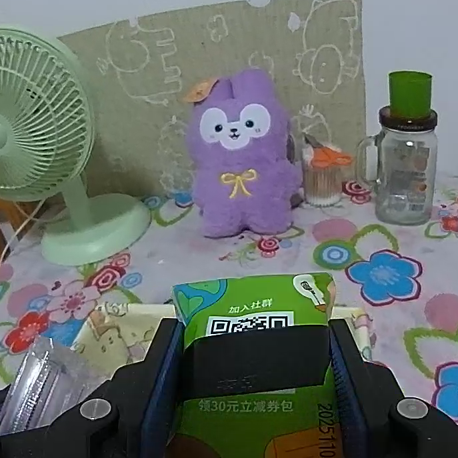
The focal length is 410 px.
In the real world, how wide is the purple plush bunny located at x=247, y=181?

Around 4.7 in across.

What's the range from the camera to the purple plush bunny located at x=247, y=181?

Approximately 19.4 in.

